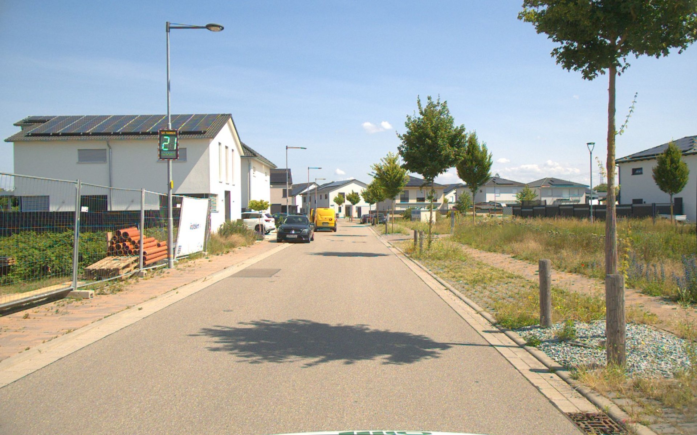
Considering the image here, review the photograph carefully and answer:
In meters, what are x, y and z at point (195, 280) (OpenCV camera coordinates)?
(-3.66, 1.45, 13.53)

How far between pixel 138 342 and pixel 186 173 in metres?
27.3

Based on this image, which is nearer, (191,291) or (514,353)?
(514,353)

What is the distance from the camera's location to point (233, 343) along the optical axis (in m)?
6.97

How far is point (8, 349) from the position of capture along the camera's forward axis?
6399mm

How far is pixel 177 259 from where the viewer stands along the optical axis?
17614 mm

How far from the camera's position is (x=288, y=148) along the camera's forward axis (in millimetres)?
45106

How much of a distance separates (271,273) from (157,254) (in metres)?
2.93

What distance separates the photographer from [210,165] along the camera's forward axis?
33201 millimetres

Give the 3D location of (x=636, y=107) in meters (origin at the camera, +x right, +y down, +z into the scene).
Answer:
(3.16, -1.14, 6.57)

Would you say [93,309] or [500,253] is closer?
[93,309]

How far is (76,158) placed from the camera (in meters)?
33.1

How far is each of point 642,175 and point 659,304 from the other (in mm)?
55226

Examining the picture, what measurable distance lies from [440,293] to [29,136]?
99.6 ft

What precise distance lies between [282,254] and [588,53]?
1653 centimetres

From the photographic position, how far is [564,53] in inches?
283

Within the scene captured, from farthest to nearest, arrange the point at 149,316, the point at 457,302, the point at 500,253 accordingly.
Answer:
the point at 500,253 → the point at 457,302 → the point at 149,316

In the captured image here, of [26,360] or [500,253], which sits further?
[500,253]

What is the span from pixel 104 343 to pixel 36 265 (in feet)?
70.8

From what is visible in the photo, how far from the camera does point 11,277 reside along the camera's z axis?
24797 mm

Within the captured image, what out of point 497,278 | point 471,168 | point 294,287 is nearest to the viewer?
point 294,287

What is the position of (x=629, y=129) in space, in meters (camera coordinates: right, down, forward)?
(3.16, -0.92, 6.71)

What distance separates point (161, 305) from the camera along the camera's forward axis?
991 cm
